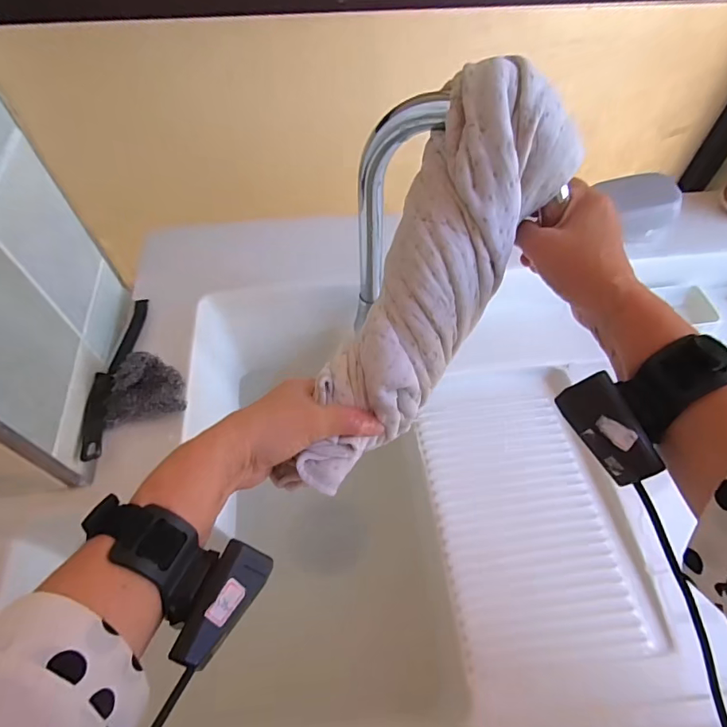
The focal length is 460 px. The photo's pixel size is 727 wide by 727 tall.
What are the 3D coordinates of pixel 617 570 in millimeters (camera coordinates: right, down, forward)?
(272, 222, 454)

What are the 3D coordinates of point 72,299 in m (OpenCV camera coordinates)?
(-0.302, -0.062, 0.508)

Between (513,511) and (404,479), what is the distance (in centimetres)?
14.2

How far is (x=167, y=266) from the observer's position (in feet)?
2.07

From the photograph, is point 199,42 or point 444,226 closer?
point 444,226

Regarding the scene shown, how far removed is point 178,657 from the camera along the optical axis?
23.4 centimetres

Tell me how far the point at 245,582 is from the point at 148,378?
0.32 meters

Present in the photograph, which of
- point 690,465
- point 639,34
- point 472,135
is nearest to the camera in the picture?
point 690,465

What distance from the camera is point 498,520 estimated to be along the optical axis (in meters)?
0.53

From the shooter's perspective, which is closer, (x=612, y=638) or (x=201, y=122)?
(x=612, y=638)

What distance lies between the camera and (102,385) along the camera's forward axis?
0.52 meters

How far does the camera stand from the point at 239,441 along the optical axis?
0.981ft

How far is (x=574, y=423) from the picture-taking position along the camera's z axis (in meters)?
0.29

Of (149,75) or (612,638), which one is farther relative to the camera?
(149,75)

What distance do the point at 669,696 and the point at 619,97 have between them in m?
0.82

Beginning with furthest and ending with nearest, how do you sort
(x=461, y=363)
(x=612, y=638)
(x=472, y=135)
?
(x=461, y=363) > (x=612, y=638) > (x=472, y=135)

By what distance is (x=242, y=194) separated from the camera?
0.83m

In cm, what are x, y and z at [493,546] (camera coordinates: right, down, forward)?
(15.8, 22.4, 52.6)

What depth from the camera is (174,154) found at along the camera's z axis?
30.32 inches

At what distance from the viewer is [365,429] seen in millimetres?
333

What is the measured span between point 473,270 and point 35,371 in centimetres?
39.5

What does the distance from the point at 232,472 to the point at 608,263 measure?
0.28 m

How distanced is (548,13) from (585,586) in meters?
0.73
